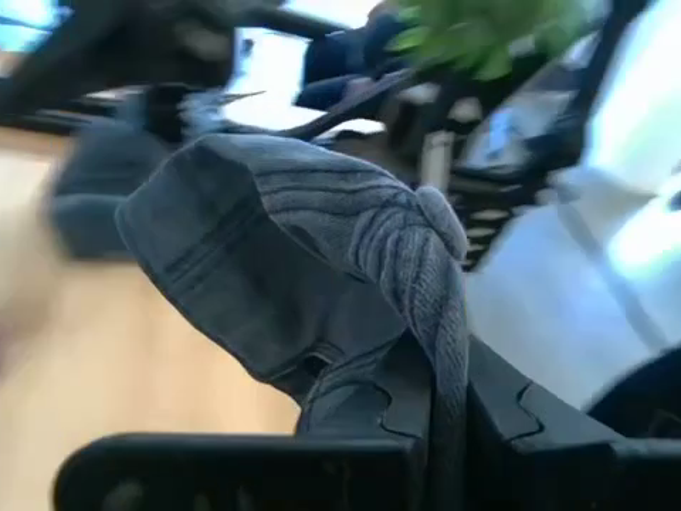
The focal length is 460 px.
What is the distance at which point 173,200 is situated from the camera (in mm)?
127

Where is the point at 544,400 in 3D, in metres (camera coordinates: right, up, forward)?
(0.030, -0.021, 0.064)

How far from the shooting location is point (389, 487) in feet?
0.113

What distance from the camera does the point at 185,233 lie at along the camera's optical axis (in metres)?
0.127

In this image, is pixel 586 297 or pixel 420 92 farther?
pixel 586 297

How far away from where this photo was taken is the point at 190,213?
0.126 m

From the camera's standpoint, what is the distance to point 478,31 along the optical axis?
1.444ft

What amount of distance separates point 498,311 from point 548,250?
61.3cm

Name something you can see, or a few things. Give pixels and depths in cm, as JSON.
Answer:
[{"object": "hat", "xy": [277, 243], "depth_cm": 12.0}]

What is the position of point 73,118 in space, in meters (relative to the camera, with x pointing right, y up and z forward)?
(-0.339, 0.174, 0.612)

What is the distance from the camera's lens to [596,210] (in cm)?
253.3

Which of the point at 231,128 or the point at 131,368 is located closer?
the point at 131,368

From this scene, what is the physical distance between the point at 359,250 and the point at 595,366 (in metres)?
1.949

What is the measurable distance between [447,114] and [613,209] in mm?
2373

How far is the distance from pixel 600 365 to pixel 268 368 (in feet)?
6.409

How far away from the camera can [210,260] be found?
0.126 metres

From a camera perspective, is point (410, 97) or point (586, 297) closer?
point (410, 97)

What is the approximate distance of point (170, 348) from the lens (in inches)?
17.97
